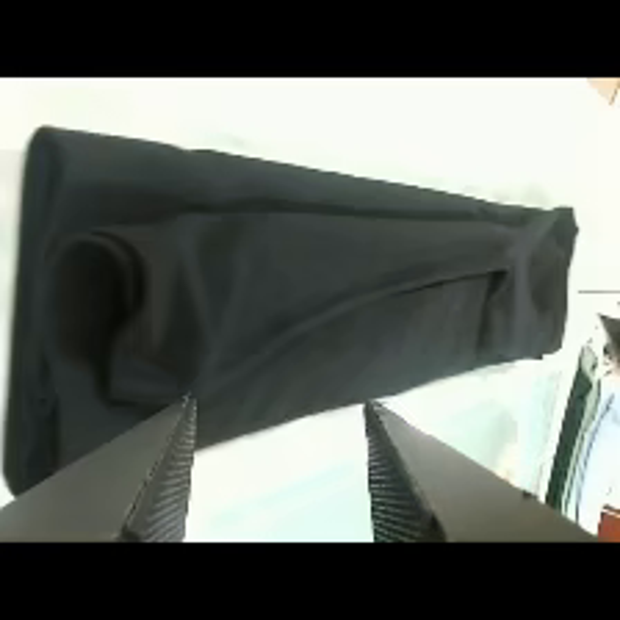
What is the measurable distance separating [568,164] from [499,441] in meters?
0.325

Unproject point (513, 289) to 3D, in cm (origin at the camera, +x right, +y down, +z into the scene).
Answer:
(20.8, -2.9, 61.5)

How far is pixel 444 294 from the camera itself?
20.53 inches

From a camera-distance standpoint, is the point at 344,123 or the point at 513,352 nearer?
the point at 344,123

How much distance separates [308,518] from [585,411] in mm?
761

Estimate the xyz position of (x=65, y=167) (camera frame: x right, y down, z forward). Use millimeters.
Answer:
(-81, -56, 241)

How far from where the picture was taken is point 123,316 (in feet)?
0.901

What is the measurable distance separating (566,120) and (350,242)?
446 mm

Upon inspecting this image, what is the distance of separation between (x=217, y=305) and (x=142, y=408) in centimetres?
5.7

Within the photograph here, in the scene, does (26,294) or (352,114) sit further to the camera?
(352,114)

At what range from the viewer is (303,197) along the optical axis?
14.28 inches

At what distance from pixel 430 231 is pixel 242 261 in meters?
0.209

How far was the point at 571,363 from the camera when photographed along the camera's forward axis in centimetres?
96.8

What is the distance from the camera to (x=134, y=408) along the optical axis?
289 mm

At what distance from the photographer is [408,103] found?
0.437 metres

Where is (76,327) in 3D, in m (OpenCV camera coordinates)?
(-0.083, 0.003, 0.259)

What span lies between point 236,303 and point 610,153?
2.551ft

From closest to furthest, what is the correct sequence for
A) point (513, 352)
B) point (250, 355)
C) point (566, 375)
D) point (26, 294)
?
point (26, 294) → point (250, 355) → point (513, 352) → point (566, 375)

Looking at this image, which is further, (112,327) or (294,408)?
(294,408)

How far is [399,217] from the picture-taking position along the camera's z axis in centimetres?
45.4

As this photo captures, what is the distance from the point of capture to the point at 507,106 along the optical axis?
576mm

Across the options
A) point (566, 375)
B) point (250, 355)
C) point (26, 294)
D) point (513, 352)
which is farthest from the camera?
point (566, 375)

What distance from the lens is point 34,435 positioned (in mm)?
256
